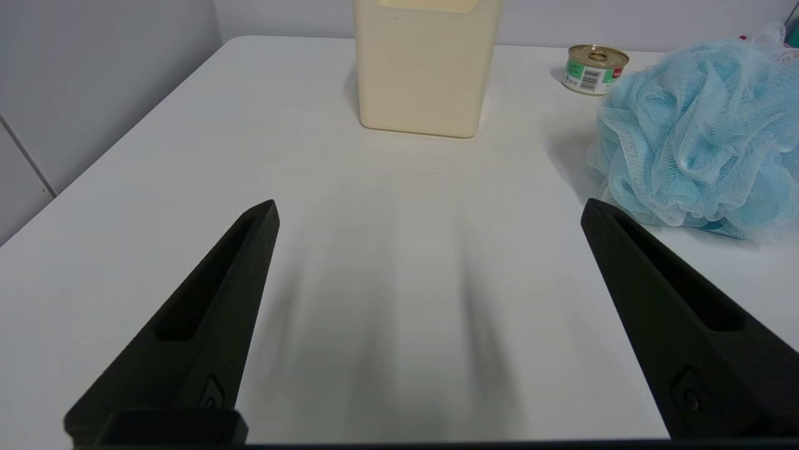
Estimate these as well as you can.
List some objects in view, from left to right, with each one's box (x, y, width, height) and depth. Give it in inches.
- cream plastic container: [353, 0, 149, 138]; 12.6 in
- small tin can: [562, 44, 67, 52]; 17.3 in

